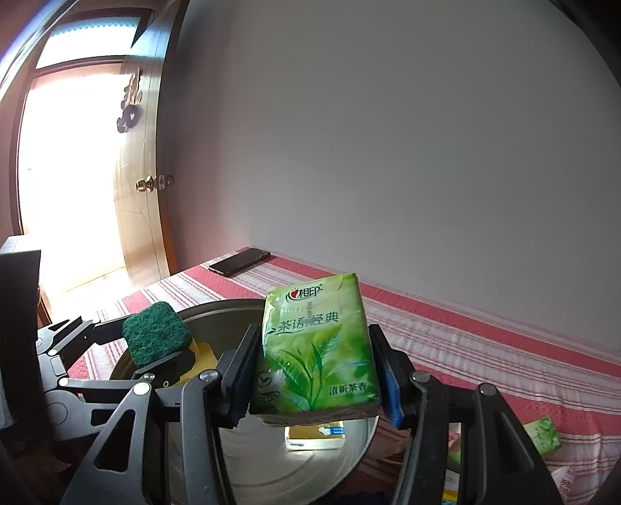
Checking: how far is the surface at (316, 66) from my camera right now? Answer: about 0.40 meters
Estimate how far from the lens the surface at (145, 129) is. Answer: about 0.64 meters
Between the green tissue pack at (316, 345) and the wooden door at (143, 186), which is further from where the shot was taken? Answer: the wooden door
